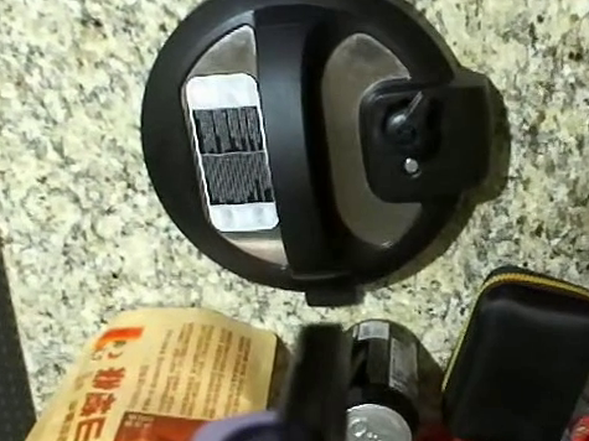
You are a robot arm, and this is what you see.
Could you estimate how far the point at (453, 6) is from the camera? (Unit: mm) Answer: 611 millimetres
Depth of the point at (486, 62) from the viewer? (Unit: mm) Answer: 621 millimetres
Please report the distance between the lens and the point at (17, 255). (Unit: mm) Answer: 715 millimetres
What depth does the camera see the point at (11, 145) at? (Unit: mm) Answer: 684 millimetres
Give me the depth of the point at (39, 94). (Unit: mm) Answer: 668 millimetres
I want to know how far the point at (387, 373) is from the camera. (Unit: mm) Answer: 617 millimetres
